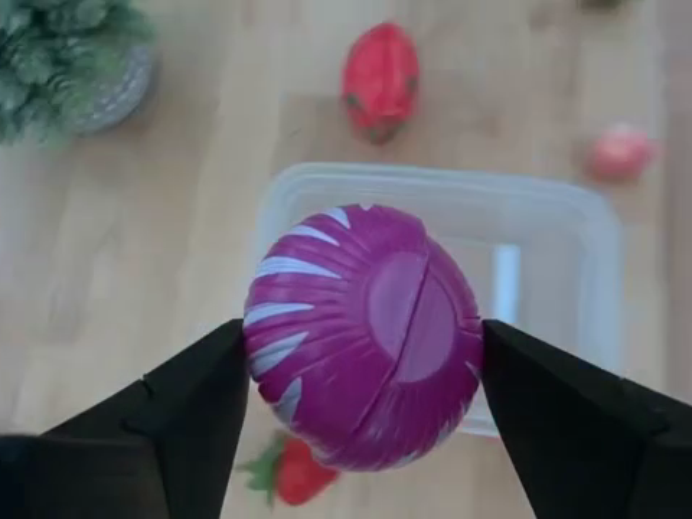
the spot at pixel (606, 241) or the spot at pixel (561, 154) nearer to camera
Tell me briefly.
Closer: the spot at pixel (606, 241)

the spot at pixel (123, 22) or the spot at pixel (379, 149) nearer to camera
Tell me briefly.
Closer: the spot at pixel (123, 22)

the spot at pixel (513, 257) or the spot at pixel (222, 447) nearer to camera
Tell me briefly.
Closer: the spot at pixel (222, 447)

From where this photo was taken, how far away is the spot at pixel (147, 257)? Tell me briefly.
Around 297 mm.

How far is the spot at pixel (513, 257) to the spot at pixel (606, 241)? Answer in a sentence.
I get 59 mm.

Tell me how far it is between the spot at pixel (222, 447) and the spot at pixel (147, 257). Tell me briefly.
Around 242 mm.

